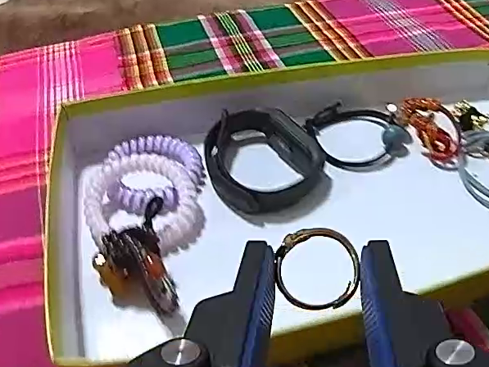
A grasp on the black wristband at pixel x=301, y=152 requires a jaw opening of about 59 mm.
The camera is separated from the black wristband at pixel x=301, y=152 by 258 mm.
